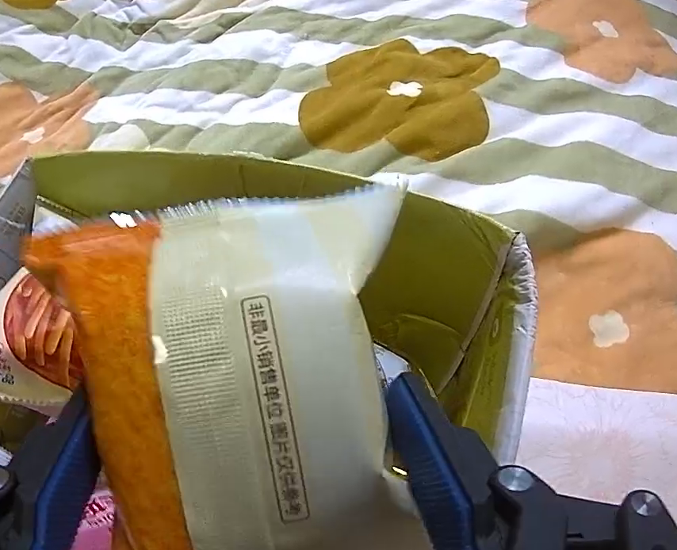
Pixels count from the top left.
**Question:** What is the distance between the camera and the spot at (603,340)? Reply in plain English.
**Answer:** It's roughly 45.5 cm from the lens.

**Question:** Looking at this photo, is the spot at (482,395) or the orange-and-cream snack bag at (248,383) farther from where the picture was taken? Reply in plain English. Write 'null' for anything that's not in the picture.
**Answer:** The spot at (482,395) is more distant.

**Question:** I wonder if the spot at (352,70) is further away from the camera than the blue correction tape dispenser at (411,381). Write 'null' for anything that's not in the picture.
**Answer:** null

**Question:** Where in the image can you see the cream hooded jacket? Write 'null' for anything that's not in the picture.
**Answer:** null

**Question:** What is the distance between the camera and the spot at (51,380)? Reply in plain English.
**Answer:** About 16.4 cm from the camera.

